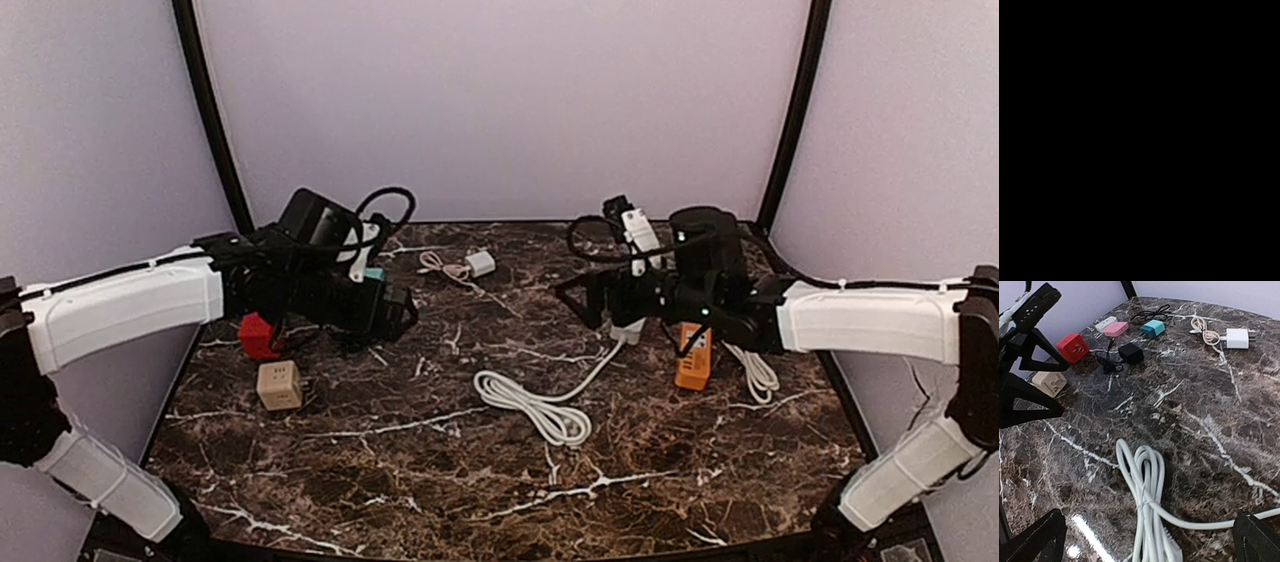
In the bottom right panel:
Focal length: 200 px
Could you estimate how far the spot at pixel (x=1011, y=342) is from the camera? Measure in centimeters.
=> 18.8
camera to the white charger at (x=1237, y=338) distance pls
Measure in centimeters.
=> 31.6
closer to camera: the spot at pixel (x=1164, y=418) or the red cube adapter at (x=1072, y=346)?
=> spot at pixel (x=1164, y=418)
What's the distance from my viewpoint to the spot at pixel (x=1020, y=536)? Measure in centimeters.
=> 6.3
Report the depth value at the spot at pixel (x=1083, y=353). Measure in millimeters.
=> 507
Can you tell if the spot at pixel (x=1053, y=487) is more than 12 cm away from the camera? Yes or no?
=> yes
